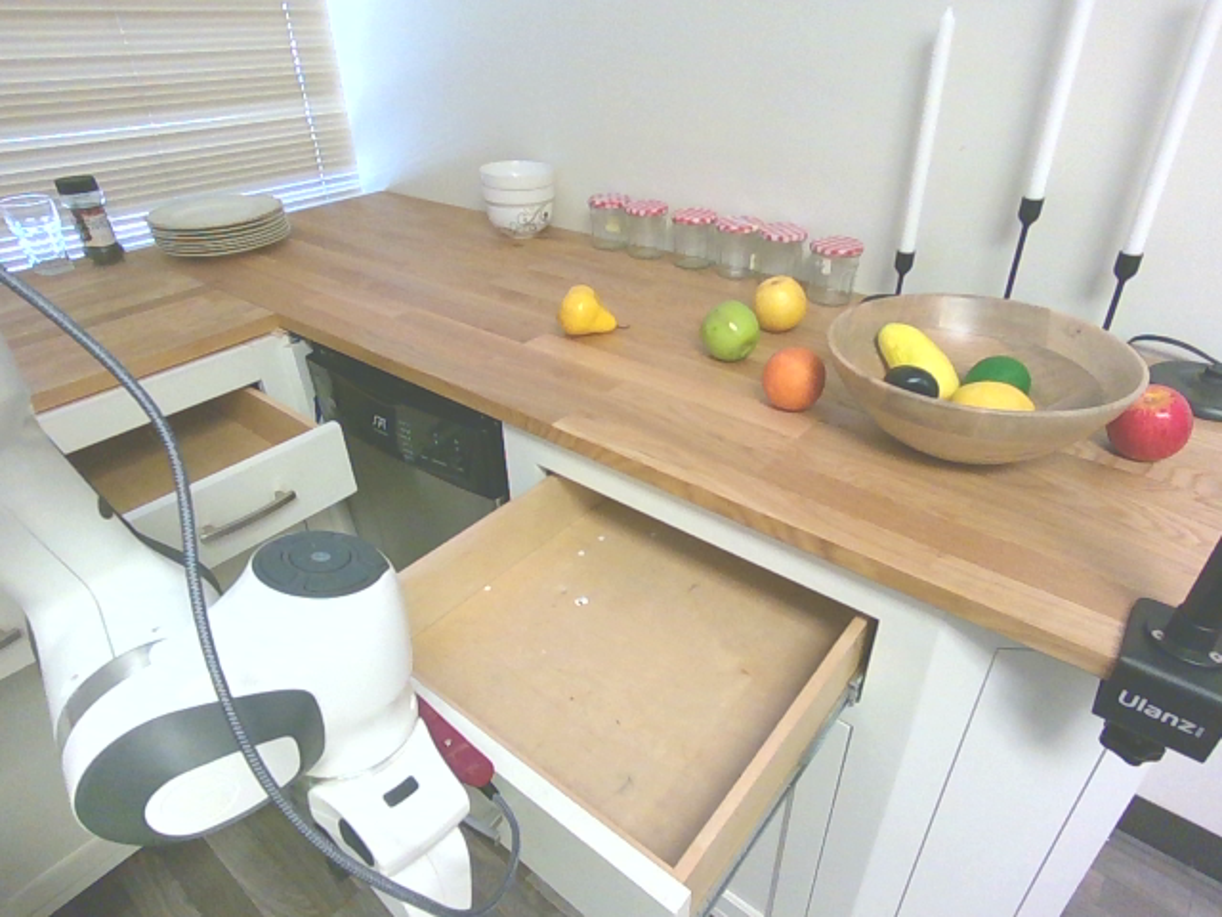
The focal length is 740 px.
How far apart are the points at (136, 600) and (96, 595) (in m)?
0.023
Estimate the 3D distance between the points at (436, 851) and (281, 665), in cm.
16.3
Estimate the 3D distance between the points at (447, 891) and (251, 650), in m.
0.204
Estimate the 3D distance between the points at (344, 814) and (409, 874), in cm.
5.3
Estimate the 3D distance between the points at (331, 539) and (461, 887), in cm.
23.5
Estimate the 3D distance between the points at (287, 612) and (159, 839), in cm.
12.1
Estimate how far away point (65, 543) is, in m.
0.393
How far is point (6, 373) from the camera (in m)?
0.269
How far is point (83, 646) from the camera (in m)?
0.392
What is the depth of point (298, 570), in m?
0.393
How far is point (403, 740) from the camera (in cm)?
46.2
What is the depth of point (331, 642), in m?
0.392
